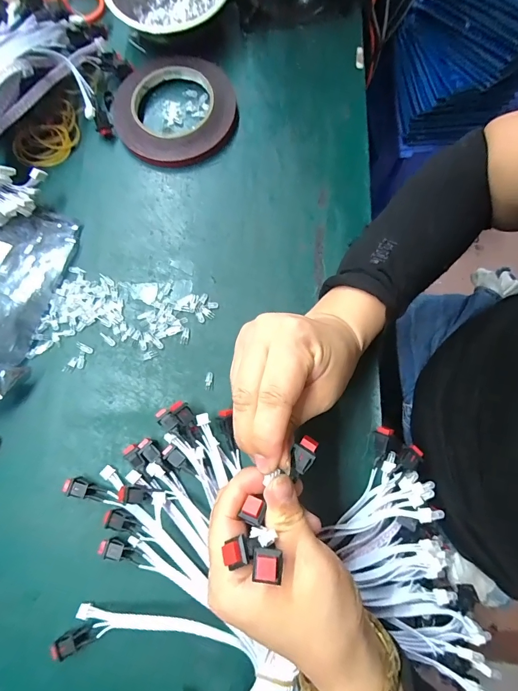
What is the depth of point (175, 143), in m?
0.343
